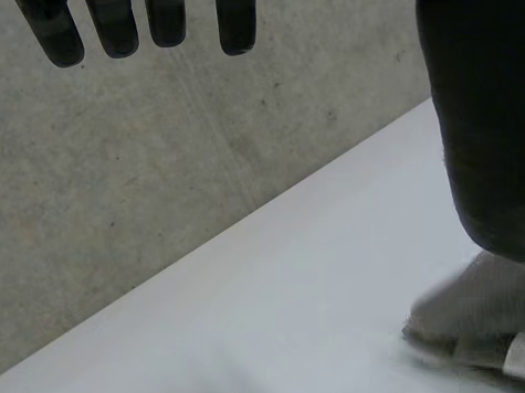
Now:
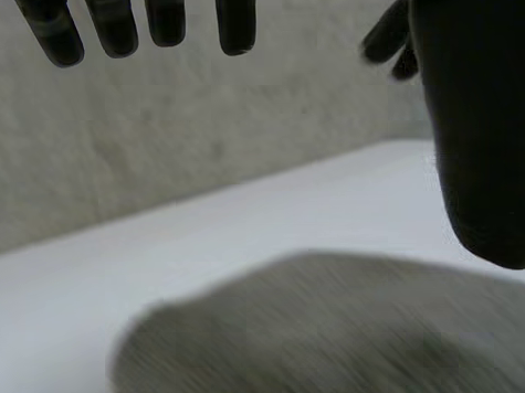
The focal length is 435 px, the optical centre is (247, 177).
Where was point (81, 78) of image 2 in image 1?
[202, 87]
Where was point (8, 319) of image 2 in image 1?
[235, 302]
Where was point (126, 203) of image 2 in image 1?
[266, 187]
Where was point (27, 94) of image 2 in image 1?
[164, 114]
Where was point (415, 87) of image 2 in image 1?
hidden
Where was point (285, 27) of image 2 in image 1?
out of view
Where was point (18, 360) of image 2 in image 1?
[273, 329]
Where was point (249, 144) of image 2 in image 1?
[356, 104]
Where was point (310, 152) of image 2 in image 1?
[412, 96]
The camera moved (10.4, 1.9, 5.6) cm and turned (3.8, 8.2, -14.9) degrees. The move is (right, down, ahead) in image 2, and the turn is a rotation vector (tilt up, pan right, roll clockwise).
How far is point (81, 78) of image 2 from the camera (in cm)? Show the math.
Same point in image 1: (202, 87)
Lens distortion: small
Corrected for the turn = (202, 87) rotated by (-3.8, -8.2, 14.9) degrees = (161, 98)
Parallax in x = 161 - 81 = 80 px
Pixels from centre = 161 - 247 = -86 px
Depth = (focal length * move right - pixels from centre * move ahead) / parallax = (435 * 10.4 - (-86) * 5.6) / 80 = (4524 - (-481.6)) / 80 = 5005.6 / 80 = 62.6 cm
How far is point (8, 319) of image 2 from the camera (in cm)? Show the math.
Same point in image 1: (235, 302)
Lens distortion: small
Corrected for the turn = (235, 302) rotated by (-3.8, -8.2, 14.9) degrees = (135, 321)
Parallax in x = 135 - 8 = 127 px
Pixels from centre = 135 - 247 = -112 px
Depth = (focal length * move right - pixels from centre * move ahead) / parallax = (435 * 10.4 - (-112) * 5.6) / 127 = (4524 - (-627.2)) / 127 = 5151.2 / 127 = 40.6 cm
